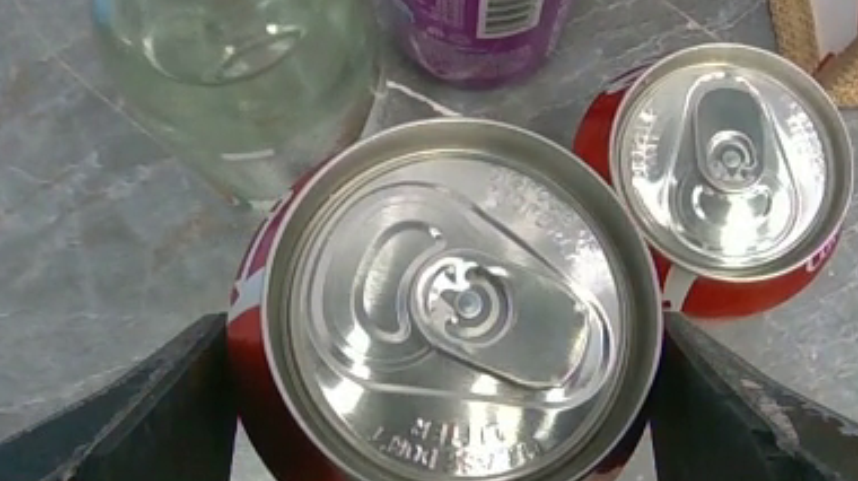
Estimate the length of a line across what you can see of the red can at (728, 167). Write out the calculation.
Physical span: about 5.9 cm
Opposite edges: (665, 57), (799, 291)
Apparent span = sqrt((799 - 665)^2 + (291 - 57)^2) = 270 px
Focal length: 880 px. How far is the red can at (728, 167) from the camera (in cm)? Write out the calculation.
Depth = focal length * physical span / apparent span = 880 * 5.9 / 270 = 19.2 cm
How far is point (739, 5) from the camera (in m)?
0.322
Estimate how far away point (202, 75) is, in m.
0.184
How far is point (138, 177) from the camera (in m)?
0.303
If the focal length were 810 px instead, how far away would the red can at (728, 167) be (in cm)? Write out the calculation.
Depth = focal length * physical span / apparent span = 810 * 5.9 / 270 = 17.7 cm
